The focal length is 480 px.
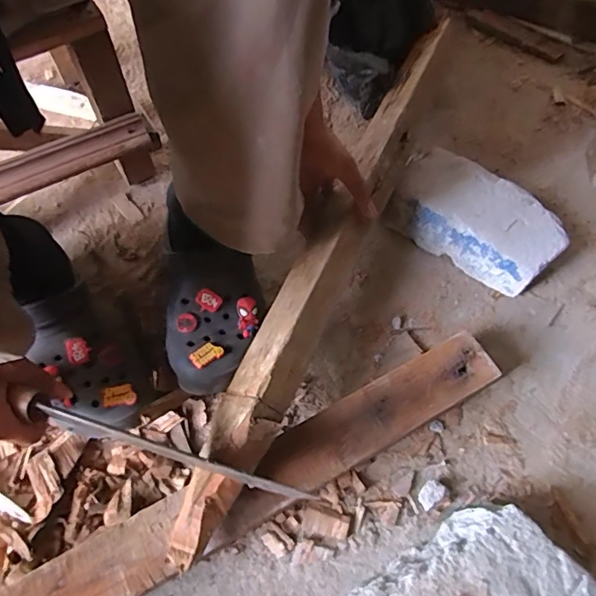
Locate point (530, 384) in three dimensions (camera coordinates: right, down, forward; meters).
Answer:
(0.262, 0.098, 0.544)

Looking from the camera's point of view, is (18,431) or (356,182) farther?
(356,182)

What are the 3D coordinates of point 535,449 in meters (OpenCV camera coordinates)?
(0.251, 0.160, 0.509)

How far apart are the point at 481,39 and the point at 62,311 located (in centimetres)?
78.0

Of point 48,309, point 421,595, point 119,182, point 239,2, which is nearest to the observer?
point 239,2

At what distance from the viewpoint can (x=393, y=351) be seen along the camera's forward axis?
54.9 cm

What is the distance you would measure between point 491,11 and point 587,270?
0.503 m

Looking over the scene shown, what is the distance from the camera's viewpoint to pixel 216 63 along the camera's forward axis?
0.267 metres

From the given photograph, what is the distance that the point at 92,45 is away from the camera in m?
0.483

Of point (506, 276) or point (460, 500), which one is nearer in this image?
point (460, 500)

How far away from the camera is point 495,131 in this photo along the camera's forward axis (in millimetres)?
731

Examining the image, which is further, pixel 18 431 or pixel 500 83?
pixel 500 83

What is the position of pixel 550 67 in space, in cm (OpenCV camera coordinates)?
(41.1, -37.5, 78.6)

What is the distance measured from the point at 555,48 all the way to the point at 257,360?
73.7 centimetres

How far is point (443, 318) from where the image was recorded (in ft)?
1.888

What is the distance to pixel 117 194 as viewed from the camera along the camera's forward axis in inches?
24.88

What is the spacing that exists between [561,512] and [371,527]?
0.630 feet

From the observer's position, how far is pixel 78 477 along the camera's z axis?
0.466 metres

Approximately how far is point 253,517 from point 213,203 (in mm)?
278

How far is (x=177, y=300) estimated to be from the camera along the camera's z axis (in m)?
0.506

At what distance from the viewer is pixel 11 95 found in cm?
42.6

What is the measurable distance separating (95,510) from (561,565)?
41.9 cm

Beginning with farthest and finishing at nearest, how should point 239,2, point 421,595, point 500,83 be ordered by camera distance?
point 500,83 → point 421,595 → point 239,2
